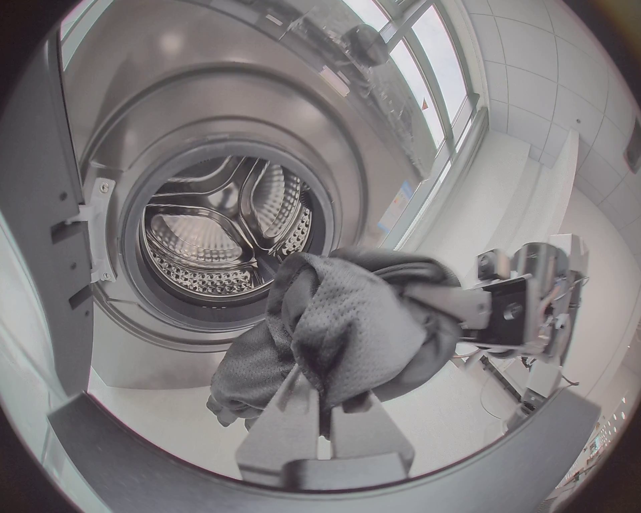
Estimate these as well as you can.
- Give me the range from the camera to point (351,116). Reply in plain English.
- Its depth is about 18.2 centimetres.
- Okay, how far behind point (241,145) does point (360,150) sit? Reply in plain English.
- Just about 7.3 centimetres.
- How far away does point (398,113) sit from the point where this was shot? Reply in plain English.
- It's 20.1 centimetres away.
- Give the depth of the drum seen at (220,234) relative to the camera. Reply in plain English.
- Depth: 47.3 centimetres.
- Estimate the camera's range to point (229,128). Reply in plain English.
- It's 13.7 centimetres away.
